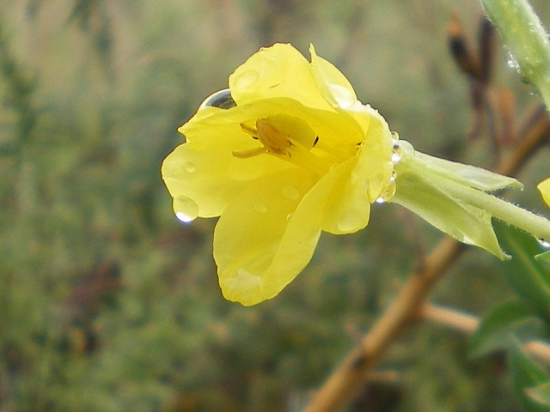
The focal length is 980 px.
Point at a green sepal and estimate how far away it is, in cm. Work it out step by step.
Location: (443, 197)
Endpoints: (400, 161), (508, 256)
Size in pixels = sqrt((508 - 400)^2 + (256 - 161)^2) = 144 px
True size ≈ 1.8 cm
Depth = focal length * true size / size in pixels = 980 * 1.8 / 144 = 12.2 cm
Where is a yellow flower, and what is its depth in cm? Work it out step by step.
Location: (278, 167)
Endpoints: (222, 288), (330, 64)
Size in pixels = sqrt((330 - 222)^2 + (288 - 64)^2) = 249 px
True size ≈ 3.2 cm
Depth = focal length * true size / size in pixels = 980 * 3.2 / 249 = 12.6 cm
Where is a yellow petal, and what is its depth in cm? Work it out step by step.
Location: (269, 234)
Endpoints: (224, 296), (331, 172)
Size in pixels = sqrt((331 - 224)^2 + (296 - 172)^2) = 164 px
True size ≈ 2.1 cm
Depth = focal length * true size / size in pixels = 980 * 2.1 / 164 = 12.5 cm
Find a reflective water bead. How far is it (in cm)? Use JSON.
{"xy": [219, 100], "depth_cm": 12.9}
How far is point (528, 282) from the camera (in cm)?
16.0
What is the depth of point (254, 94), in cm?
12.3
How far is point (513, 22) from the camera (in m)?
0.13
